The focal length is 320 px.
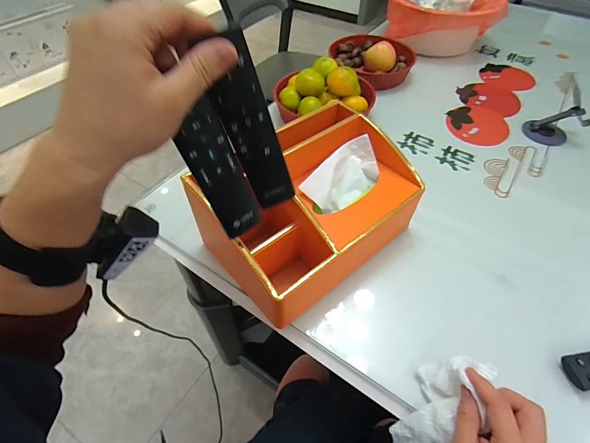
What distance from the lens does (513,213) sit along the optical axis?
0.55m

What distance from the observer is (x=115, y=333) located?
1.09 metres

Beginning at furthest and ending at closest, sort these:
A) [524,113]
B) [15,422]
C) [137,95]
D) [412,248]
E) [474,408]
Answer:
[524,113] > [412,248] > [474,408] > [15,422] > [137,95]

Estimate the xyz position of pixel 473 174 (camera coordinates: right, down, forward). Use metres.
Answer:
(0.323, -0.085, 0.588)

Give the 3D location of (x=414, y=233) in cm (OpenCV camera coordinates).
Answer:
(23.1, 2.4, 62.4)

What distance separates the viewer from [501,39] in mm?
935

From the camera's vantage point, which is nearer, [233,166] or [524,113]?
[233,166]

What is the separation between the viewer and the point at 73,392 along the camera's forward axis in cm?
94.1

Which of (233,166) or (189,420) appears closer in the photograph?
(233,166)

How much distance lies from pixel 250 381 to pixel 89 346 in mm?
546

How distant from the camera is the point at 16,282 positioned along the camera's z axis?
0.22m

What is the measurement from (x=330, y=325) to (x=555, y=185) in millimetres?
483

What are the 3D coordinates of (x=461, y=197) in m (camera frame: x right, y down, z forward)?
(0.304, -0.043, 0.590)

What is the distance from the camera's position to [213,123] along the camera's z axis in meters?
0.25

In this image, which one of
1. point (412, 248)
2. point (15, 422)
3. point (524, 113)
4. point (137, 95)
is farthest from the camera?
point (524, 113)

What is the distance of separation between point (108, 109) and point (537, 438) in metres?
0.42

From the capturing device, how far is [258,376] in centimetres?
100.1

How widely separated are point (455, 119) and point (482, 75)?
0.749 feet

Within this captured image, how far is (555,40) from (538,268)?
0.81 meters

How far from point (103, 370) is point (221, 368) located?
0.38 metres

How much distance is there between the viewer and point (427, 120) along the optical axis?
0.70 metres

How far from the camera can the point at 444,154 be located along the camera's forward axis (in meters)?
0.62
